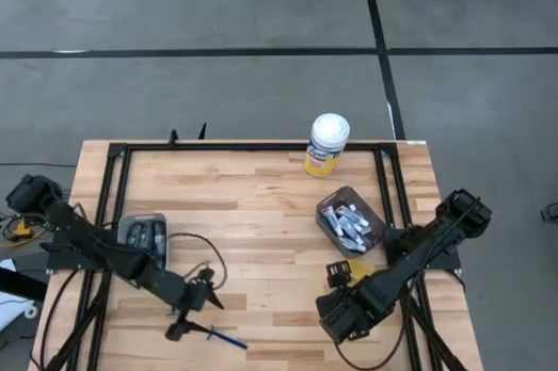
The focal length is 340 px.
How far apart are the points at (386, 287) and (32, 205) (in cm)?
71.3
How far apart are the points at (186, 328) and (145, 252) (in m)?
0.191
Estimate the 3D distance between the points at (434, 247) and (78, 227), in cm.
68.4
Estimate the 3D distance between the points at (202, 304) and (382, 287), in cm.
37.0
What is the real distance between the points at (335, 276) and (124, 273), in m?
0.481
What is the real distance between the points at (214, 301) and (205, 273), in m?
0.076
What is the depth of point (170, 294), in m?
0.683
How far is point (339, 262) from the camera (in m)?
0.822
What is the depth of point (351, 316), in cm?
67.3
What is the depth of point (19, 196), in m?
0.671
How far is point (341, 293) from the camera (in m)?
0.763
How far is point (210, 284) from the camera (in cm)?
82.1
